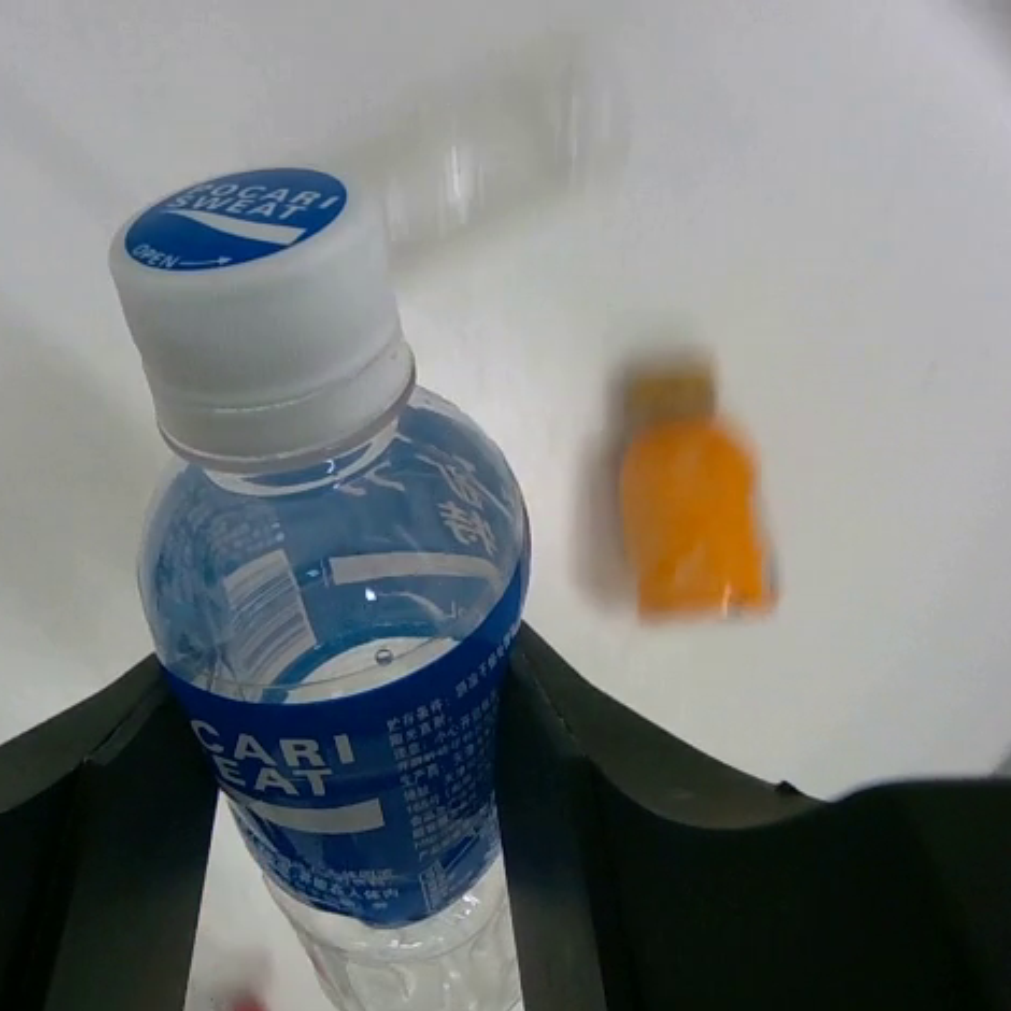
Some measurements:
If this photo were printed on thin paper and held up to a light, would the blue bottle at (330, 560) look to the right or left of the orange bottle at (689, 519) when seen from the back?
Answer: Right.
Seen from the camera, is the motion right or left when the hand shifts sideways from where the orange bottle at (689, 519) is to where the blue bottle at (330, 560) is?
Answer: Left.
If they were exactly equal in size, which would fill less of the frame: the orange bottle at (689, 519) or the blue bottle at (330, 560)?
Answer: The orange bottle.
